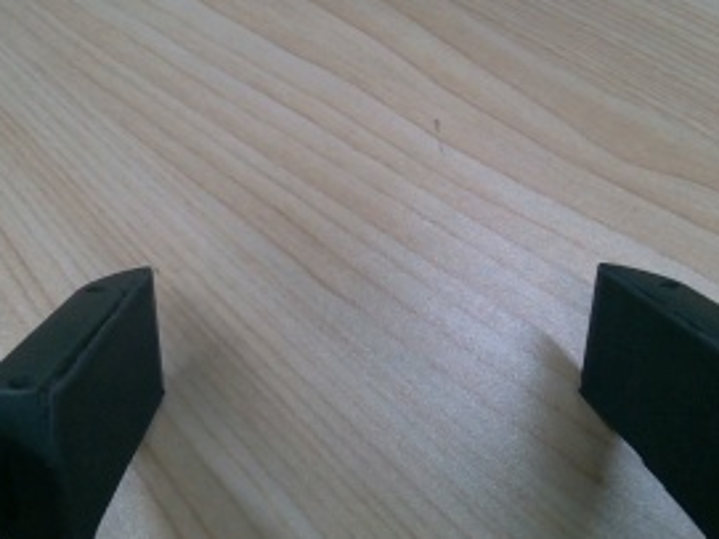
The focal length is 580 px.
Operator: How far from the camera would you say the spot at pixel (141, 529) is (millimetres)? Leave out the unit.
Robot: 90
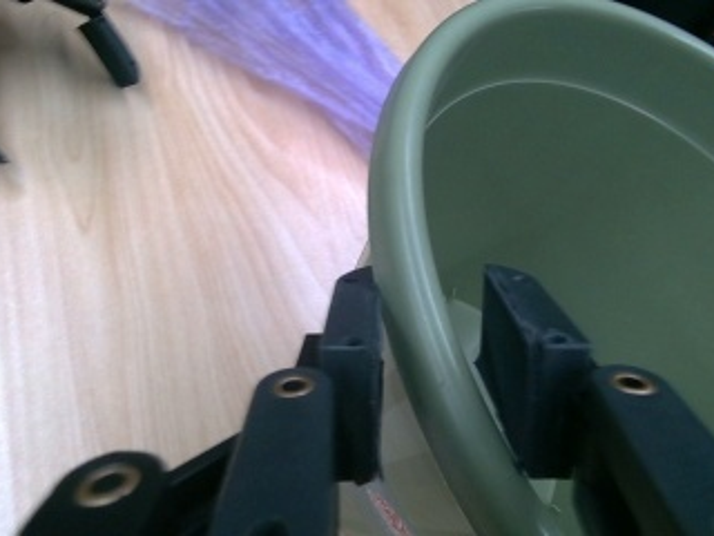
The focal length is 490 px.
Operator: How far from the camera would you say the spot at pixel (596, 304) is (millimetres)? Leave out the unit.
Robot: 227
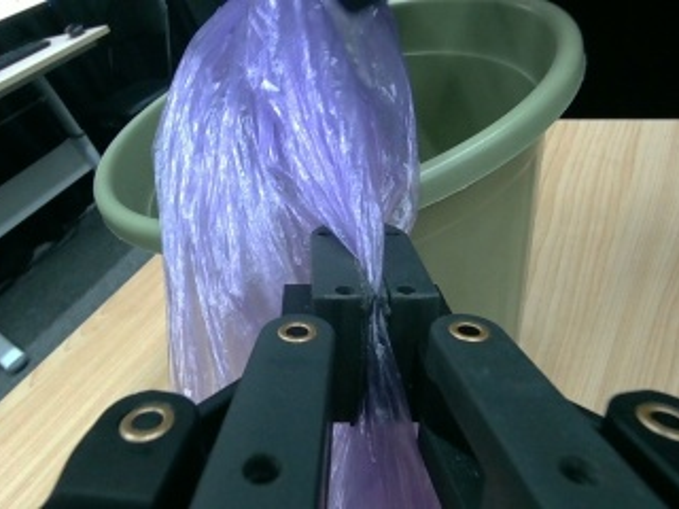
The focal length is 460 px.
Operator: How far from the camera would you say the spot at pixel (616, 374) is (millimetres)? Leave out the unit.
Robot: 279
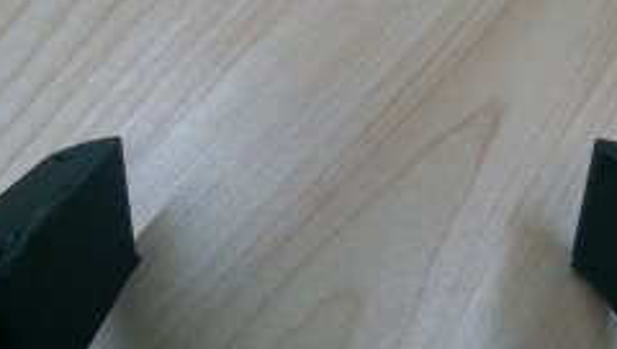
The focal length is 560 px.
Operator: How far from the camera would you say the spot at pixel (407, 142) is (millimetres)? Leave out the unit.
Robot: 111
